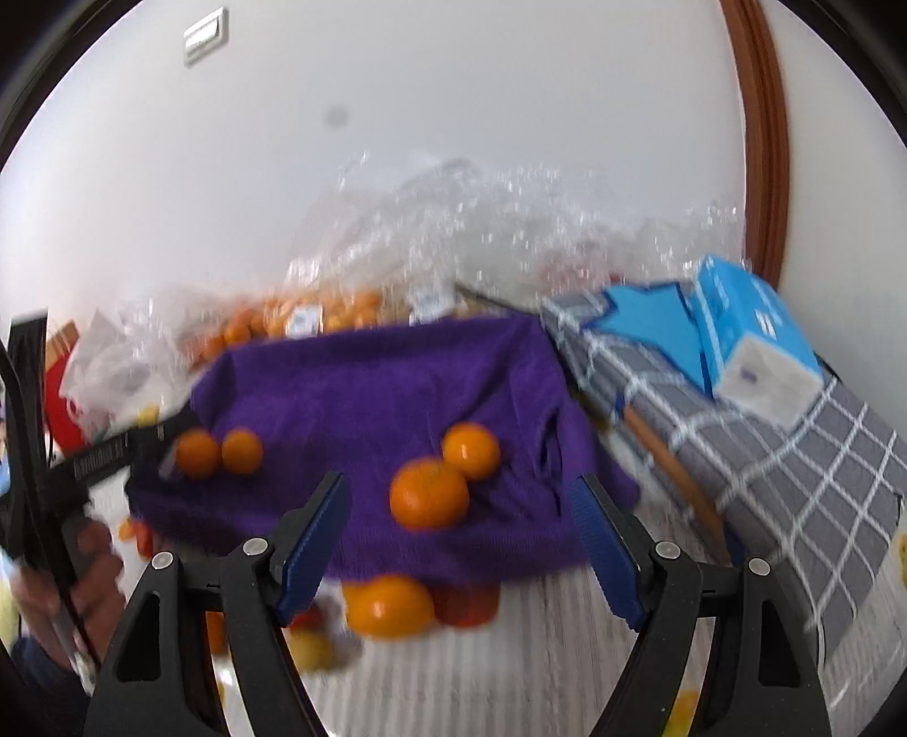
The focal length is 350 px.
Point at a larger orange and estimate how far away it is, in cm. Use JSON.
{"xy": [389, 608], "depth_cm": 12.4}
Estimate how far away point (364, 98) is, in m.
0.311
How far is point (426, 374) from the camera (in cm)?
29.1
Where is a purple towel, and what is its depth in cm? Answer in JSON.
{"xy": [363, 402], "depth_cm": 27.4}
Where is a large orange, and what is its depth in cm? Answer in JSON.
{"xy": [429, 495], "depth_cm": 16.5}
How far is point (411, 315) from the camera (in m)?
0.340
